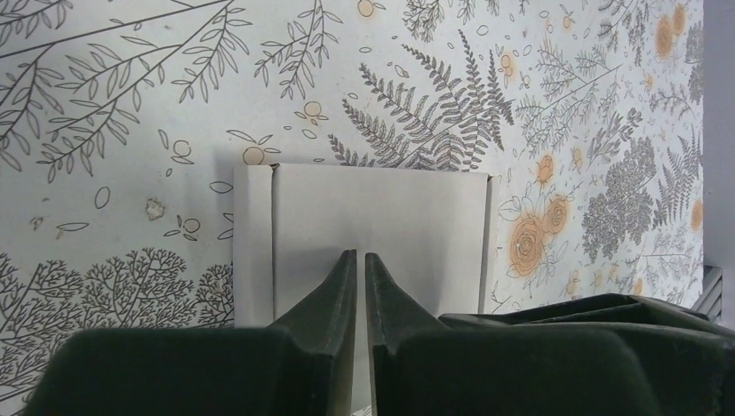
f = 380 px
1. what is distance of the spot at pixel <691, 221> to the camera
(in cm) Answer in a sentence.
The distance from the camera to the spot at pixel <691, 221> is 47 centimeters.
2. How far does the camera sit from the spot at pixel <74, 307> in cm? Answer in a sentence.
The camera sees the spot at pixel <74, 307> at a depth of 12 centimeters.
3. Which has more distance from the camera: the spot at pixel <144, 179> or the spot at pixel <688, 34>? Answer in a sentence.
Of the spot at pixel <688, 34> and the spot at pixel <144, 179>, the one sitting further away is the spot at pixel <688, 34>.
4. Give the depth of the spot at pixel <495, 306> relative to the camera. (in cm) Tell me briefly.
The spot at pixel <495, 306> sits 25 centimeters from the camera.
5. Need the farther of the spot at pixel <483, 22> and the spot at pixel <320, 28> from the camera. Answer in a sentence.
Between the spot at pixel <320, 28> and the spot at pixel <483, 22>, the one that lies farther from the camera is the spot at pixel <483, 22>.
